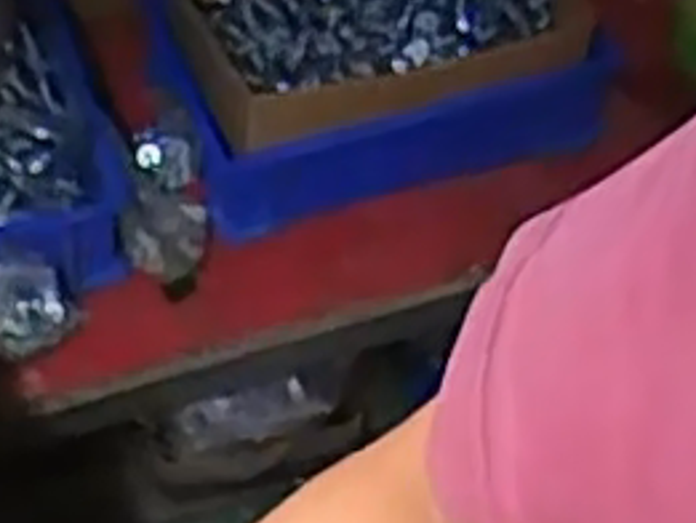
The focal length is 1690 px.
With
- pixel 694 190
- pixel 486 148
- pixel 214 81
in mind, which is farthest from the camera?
pixel 486 148

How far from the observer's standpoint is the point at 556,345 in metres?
0.345

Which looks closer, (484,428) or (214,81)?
(484,428)

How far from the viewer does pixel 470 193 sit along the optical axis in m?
1.160

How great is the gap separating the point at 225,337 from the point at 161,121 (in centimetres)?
16.3

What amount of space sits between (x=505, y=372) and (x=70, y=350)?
0.726 metres

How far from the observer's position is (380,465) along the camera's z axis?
393 millimetres

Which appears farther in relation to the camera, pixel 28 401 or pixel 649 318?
pixel 28 401

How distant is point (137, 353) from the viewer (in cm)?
107.2

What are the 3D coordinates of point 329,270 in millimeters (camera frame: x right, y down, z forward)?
(-13, 6, 1124)

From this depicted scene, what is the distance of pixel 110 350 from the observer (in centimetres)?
106.4

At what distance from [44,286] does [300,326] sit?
0.571 ft

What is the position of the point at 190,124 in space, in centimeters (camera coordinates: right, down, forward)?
(-10.6, -9.3, 113.6)

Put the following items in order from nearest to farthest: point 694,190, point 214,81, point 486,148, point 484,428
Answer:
1. point 694,190
2. point 484,428
3. point 214,81
4. point 486,148

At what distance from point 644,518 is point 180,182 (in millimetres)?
840

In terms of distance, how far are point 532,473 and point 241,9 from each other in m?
0.851

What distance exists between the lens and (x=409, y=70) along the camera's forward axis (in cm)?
109.9

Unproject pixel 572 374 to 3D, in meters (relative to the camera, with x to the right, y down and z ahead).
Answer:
(0.044, 0.022, 0.335)

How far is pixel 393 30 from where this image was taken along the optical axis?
1128 mm

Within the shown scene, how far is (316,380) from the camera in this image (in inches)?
45.18

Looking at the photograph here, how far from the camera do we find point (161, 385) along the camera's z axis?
108.1cm

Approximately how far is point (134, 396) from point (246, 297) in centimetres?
9.9
